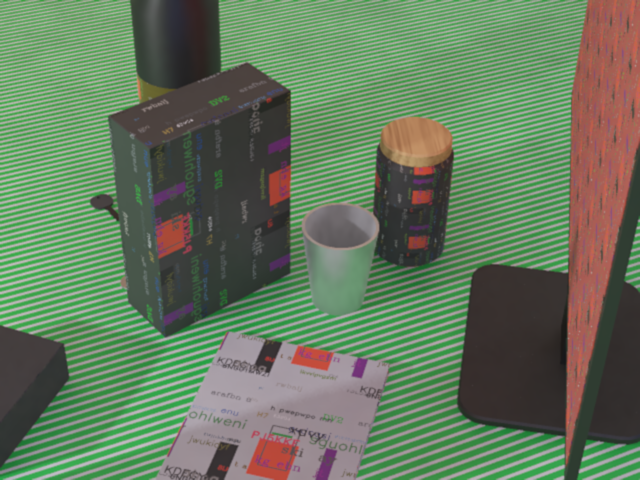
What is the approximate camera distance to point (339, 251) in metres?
1.087

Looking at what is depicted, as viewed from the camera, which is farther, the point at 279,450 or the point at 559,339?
the point at 559,339

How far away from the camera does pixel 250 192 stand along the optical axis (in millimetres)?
1096

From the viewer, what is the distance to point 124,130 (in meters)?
1.009

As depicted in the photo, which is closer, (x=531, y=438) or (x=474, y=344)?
(x=531, y=438)

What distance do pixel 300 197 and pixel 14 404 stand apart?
435 mm

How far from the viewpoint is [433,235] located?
3.892ft

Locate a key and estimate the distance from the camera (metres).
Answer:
(104, 204), 1.281 metres

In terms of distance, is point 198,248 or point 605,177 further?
point 198,248

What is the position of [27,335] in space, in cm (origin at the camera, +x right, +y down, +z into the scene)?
(-26.3, 8.6, 105.4)

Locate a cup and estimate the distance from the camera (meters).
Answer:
(339,266), 1.101 meters

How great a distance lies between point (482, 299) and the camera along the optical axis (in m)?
1.158

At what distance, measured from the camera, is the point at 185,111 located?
103.1 centimetres

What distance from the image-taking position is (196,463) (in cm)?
98.7

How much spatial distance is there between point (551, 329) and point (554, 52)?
56.5 centimetres

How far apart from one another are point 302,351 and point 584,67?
379 millimetres

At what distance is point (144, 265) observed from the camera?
3.577 feet

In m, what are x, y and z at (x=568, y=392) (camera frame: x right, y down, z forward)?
(0.186, 0.114, 0.878)

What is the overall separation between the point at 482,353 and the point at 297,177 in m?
0.343
